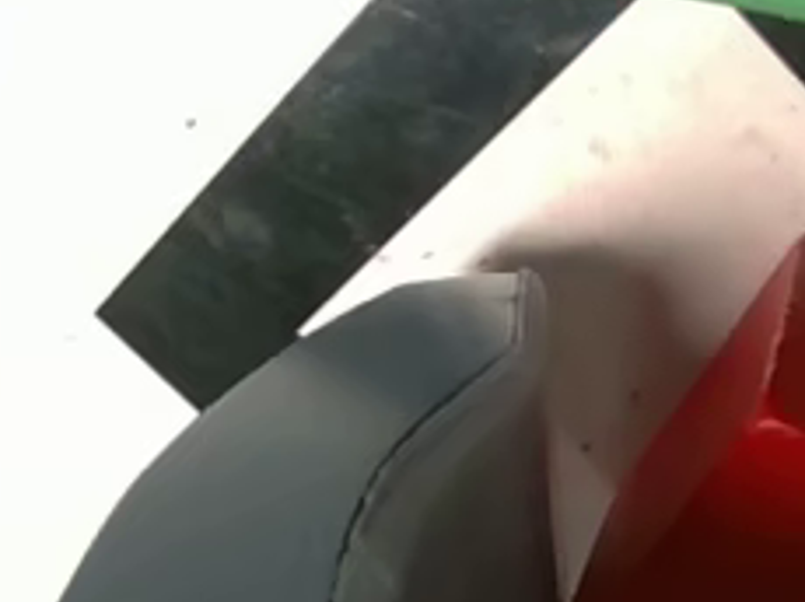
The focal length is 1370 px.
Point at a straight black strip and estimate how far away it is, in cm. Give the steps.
Location: (470, 29)
Endpoints: (301, 79), (425, 202)
Size in the image = √((425 − 301)² + (202 − 79)²) = 175 px
True size ≈ 1.8 cm
Distance = focal length × true size ÷ size in the image = 1370 × 1.8 ÷ 175 = 14.1 cm
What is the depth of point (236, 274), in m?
0.156
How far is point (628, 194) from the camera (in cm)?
14.0
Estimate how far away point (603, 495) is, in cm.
15.8
